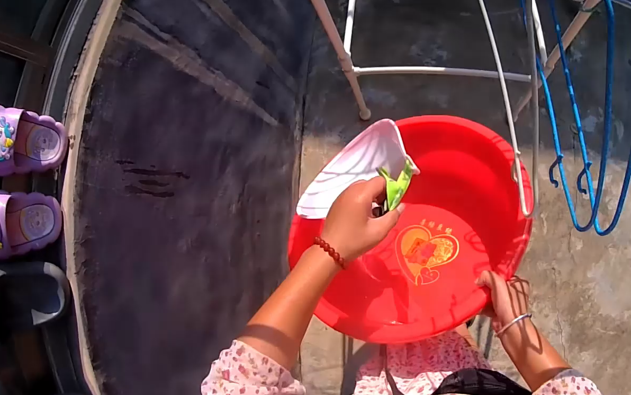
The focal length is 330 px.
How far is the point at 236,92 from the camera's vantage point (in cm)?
88.6

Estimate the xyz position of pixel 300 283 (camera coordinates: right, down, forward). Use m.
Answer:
(-0.020, 0.099, 0.373)

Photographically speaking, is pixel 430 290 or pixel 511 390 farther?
pixel 430 290

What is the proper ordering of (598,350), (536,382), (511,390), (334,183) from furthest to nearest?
(598,350) > (334,183) > (511,390) > (536,382)

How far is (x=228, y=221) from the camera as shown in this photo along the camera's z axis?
88.9 centimetres

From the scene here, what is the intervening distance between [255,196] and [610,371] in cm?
182.7

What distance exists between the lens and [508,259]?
0.428m

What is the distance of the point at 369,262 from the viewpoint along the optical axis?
0.817m

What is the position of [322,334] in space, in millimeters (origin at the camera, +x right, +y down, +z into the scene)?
(14, 601, 1370)

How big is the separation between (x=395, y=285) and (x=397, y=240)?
0.122 meters

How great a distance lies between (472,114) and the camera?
4.100 feet

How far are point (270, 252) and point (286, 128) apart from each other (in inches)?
18.80

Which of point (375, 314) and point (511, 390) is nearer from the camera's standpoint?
point (511, 390)

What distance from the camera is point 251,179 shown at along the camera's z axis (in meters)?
1.007

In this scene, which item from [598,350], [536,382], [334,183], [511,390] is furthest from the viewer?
[598,350]

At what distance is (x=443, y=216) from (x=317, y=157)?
0.760 metres

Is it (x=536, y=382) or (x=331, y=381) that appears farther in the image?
(x=331, y=381)

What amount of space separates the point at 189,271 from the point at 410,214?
0.576 m

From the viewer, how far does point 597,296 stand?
1010mm

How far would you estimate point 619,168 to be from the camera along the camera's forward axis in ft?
3.368

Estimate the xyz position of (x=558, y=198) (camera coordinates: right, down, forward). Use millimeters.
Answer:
(1036, -12, 1128)

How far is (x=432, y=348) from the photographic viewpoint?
0.638m

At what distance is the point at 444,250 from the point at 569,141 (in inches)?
39.15
